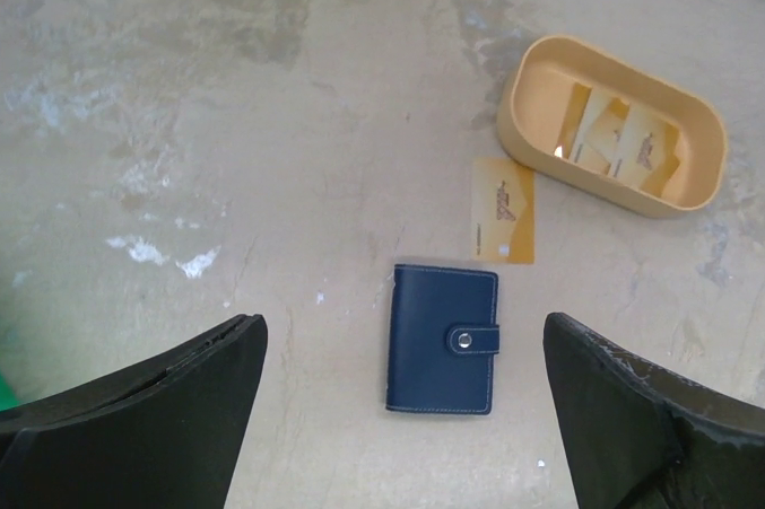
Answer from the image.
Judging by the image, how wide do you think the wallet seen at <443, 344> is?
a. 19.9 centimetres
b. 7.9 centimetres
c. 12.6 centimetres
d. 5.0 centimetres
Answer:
b.
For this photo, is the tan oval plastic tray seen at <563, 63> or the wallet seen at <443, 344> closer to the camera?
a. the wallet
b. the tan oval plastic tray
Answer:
a.
